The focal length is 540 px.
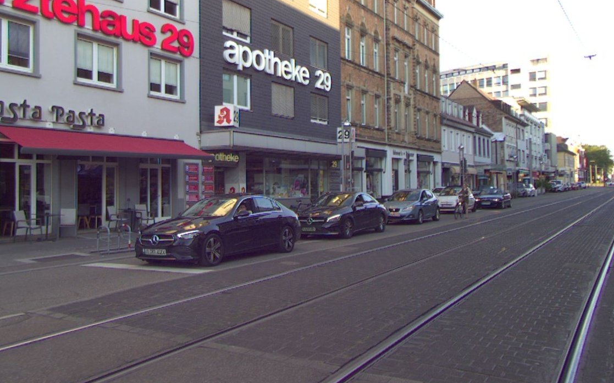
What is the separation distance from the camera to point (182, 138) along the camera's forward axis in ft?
68.5

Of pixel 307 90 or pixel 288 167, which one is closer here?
pixel 307 90

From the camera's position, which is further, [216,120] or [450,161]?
[450,161]

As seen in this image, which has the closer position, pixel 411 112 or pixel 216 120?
pixel 216 120

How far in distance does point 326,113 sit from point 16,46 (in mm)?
19717

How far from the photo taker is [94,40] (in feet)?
57.4

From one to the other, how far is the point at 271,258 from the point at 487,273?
3.71 meters

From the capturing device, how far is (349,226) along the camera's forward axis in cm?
1746

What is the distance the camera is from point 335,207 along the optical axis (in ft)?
55.3

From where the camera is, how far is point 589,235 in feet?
48.8

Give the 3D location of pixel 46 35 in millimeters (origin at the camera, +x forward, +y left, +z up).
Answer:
(15529, 7951, 4599)

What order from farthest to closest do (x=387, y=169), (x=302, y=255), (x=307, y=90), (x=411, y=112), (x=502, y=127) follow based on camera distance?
1. (x=502, y=127)
2. (x=411, y=112)
3. (x=387, y=169)
4. (x=307, y=90)
5. (x=302, y=255)

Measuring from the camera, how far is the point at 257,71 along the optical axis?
2555 cm

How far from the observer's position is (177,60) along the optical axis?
2094 cm

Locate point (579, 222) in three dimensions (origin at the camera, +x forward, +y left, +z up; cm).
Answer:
(1899, -871, -93)

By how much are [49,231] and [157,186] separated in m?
5.05

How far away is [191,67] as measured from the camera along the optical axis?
70.6 ft

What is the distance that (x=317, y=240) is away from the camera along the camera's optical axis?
14.6m

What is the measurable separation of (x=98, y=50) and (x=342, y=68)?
19.0m

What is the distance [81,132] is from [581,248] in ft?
44.5

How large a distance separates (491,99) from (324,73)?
178ft

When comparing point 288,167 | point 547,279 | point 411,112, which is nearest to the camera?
point 547,279

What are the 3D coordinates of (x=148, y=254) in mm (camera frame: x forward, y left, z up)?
(10558, 3166, -1217)
